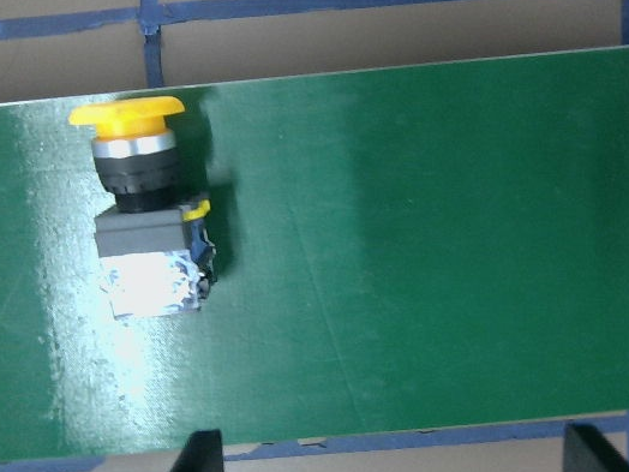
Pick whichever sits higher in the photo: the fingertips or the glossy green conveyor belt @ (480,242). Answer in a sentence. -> In the photo, the glossy green conveyor belt @ (480,242) appears higher than the fingertips.
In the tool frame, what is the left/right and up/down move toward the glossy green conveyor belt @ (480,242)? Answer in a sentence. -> The alignment correction needed for the glossy green conveyor belt @ (480,242) in the gripper frame is 42 mm to the right and 50 mm up.
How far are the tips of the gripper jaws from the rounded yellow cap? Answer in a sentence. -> The distance separating the rounded yellow cap from the fingertips is 145 mm.
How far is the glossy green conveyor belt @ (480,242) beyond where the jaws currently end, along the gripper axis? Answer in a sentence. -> In the gripper's forward direction, the gap from the tips to the glossy green conveyor belt measures 71 mm.
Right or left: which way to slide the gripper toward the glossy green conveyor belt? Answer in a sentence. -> To bring the tool in line with the glossy green conveyor belt, nudge it right.
